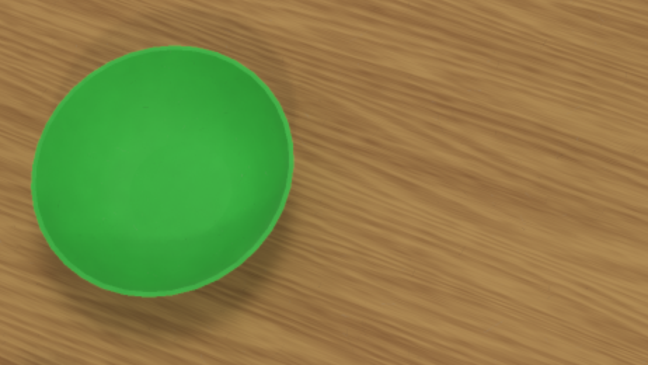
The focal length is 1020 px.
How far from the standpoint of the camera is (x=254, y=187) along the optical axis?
0.674 m

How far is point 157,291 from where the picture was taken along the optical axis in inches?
24.24

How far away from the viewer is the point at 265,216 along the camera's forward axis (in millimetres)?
647

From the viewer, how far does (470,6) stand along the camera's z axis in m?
0.711

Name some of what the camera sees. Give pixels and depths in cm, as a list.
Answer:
- bowl [162, 171]: 69.2 cm

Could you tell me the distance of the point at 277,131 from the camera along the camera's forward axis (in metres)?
0.655

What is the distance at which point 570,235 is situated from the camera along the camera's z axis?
2.129ft

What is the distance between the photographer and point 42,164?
656 mm

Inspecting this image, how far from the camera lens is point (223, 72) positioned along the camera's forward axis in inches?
26.39
